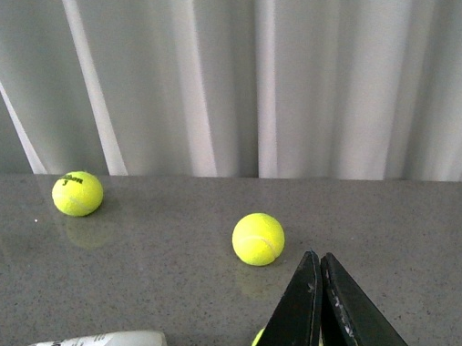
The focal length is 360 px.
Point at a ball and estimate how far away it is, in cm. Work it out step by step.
Position in the image: (259, 235)
Edge pixels: (232, 239), (284, 239)
Span in pixels = 284 - 232 = 52 px
Actual span ≈ 6.6 cm
Distance = focal length · actual span / span in pixels = 360 · 6.6 / 52 = 45.7 cm
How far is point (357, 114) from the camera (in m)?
0.622
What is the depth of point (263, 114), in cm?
61.1
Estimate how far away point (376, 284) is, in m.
0.456
